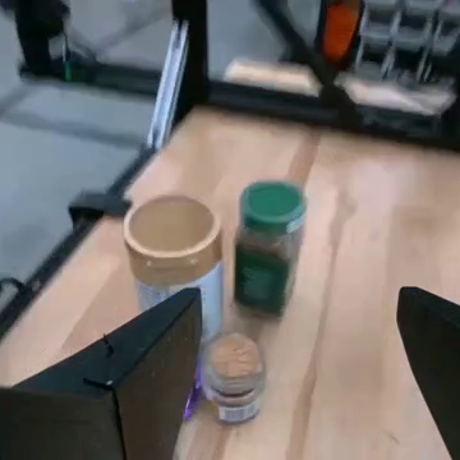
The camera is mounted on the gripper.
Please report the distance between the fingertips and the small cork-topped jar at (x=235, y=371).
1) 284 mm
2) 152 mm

2) 152 mm

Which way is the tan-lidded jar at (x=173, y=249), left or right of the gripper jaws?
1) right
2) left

2) left

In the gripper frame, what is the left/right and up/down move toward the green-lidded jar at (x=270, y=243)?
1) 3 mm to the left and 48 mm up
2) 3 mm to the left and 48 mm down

2) 3 mm to the left and 48 mm down

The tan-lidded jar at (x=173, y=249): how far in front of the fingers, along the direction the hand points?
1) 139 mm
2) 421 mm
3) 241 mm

1) 139 mm

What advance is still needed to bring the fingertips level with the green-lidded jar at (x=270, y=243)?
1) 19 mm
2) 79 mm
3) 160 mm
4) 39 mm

3) 160 mm

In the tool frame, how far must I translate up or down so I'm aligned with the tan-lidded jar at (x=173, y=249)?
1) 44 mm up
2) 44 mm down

2) 44 mm down

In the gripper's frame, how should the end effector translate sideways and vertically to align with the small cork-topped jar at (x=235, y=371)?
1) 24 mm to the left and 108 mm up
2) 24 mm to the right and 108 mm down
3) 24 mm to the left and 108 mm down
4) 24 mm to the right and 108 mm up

3) 24 mm to the left and 108 mm down

